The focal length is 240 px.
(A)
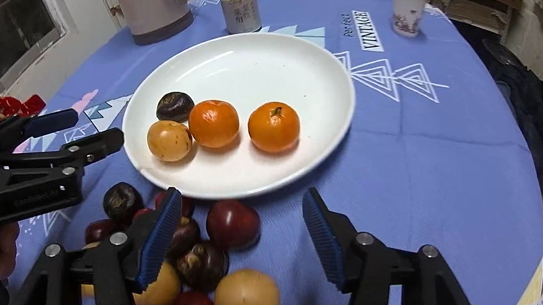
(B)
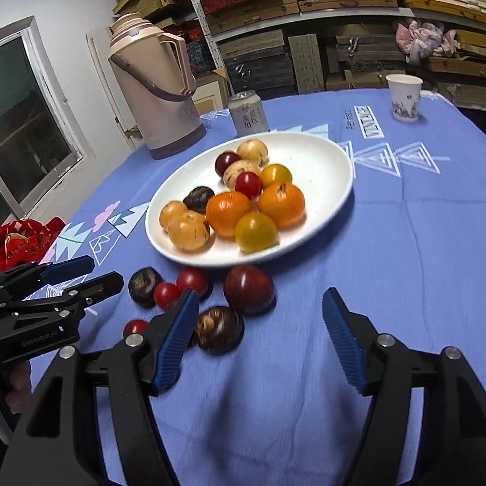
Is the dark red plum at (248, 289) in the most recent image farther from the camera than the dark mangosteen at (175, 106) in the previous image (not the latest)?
No.
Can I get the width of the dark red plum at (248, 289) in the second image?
About 4.3 cm.
